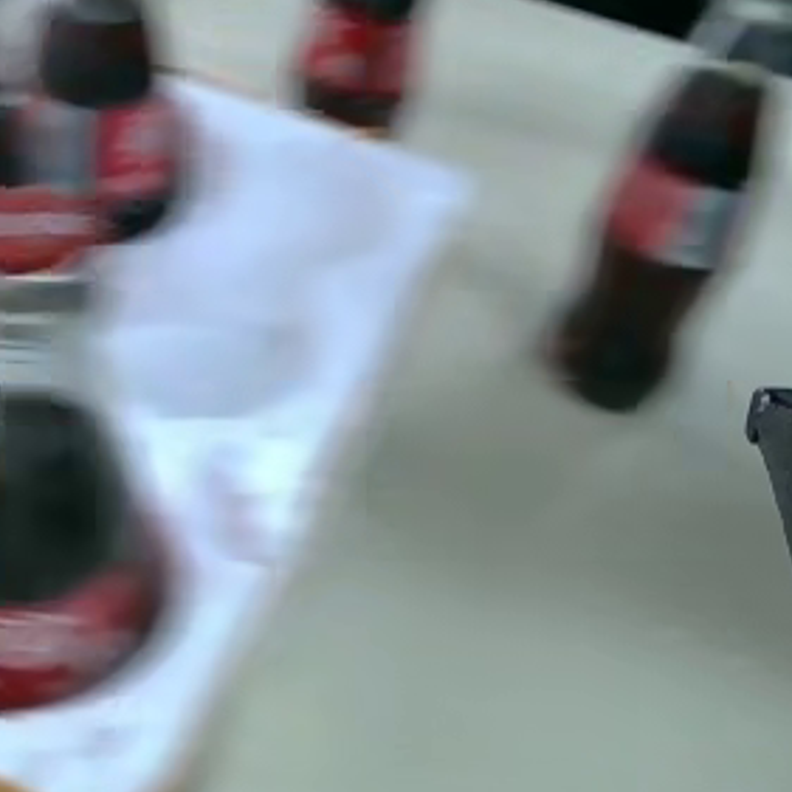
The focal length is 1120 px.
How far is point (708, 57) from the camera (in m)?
0.372
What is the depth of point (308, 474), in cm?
25.8
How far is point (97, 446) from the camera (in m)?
0.210
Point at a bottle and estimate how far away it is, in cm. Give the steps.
Pixel: (675, 221)
Edge pixels: (634, 155), (746, 210)
Size in pixels = √((746 − 634)² + (210 − 155)²) = 125 px
True size ≈ 4.3 cm
Depth = focal length × true size / size in pixels = 1120 × 4.3 / 125 = 38.5 cm
